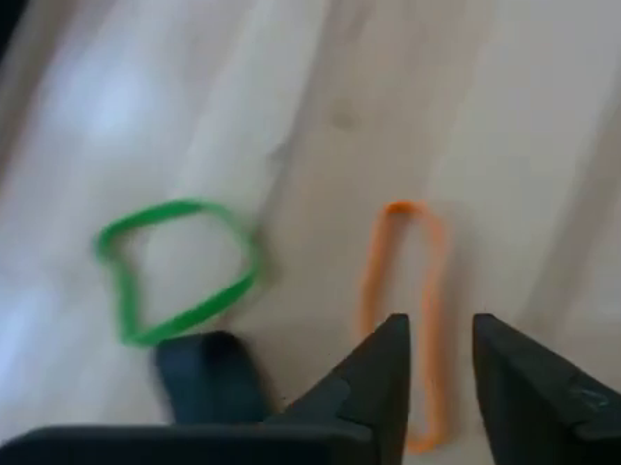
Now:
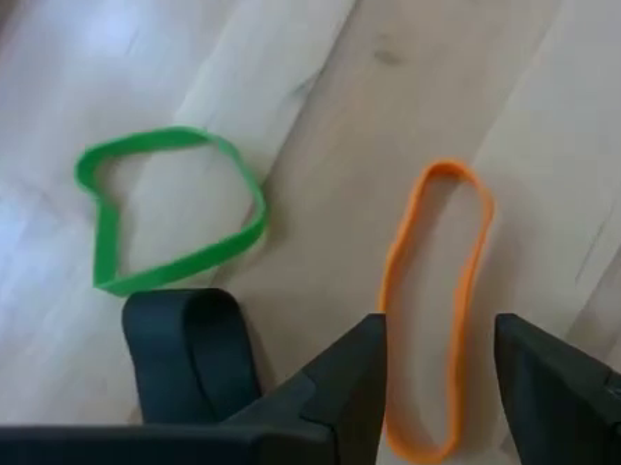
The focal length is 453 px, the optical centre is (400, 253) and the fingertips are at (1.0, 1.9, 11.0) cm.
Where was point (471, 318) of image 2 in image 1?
[439, 327]
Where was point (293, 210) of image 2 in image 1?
[280, 256]
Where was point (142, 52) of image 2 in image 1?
[141, 136]
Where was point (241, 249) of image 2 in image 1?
[239, 295]
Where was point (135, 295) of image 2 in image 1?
[163, 342]
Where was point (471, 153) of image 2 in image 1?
[419, 192]
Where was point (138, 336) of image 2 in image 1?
[167, 376]
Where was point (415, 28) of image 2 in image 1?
[362, 94]
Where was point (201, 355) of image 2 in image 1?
[218, 387]
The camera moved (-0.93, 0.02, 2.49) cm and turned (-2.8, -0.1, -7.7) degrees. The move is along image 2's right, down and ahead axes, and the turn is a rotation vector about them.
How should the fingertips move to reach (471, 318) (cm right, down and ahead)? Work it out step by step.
Same point in image 1: (439, 327)
Lens distortion: small
Without the rotation = (439, 327) rotated by (2.8, 0.1, 7.7) degrees = (431, 309)
Shift in x = 431 - 471 = -40 px
Pixels from centre = 431 - 400 = 31 px
Depth = (focal length * move right - pixels from centre * move ahead) / shift = (453 * (-0.93) - 31 * 2.49) / (-40) = (-421.29 - 77.19) / (-40) = -498.48 / (-40) = 12.5 cm
Right of the camera = (x - centre x) * depth / focal length = (471 - 400) * 12.5 / 453 = 2.0 cm
Down from the camera = (y - centre y) * depth / focal length = (318 - 253) * 12.5 / 453 = 1.8 cm
From the fingertips = (right, down, depth) - fingertips = (2.0, 1.8, 12.5) - (1.0, 1.9, 11.0) = (1.0, -0.1, 1.5) cm
Between the fingers? maybe
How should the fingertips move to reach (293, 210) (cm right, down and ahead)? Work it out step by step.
Same point in image 1: (280, 256)
Lens distortion: small
Without the rotation = (280, 256) rotated by (2.8, 0.1, 7.7) degrees = (283, 218)
Shift in x = 283 - 293 = -10 px
Pixels from centre = 283 - 400 = -117 px
Depth = (focal length * move right - pixels from centre * move ahead) / shift = (453 * (-0.93) - (-117) * 2.49) / (-10) = (-421.29 - (-291.33)) / (-10) = -129.96 / (-10) = 13.0 cm
Right of the camera = (x - centre x) * depth / focal length = (293 - 400) * 13.0 / 453 = -3.1 cm
Down from the camera = (y - centre y) * depth / focal length = (210 - 253) * 13.0 / 453 = -1.2 cm
From the fingertips = (right, down, depth) - fingertips = (-3.1, -1.2, 13.0) - (1.0, 1.9, 11.0) = (-4.1, -3.1, 2.0) cm
Between the fingers? no
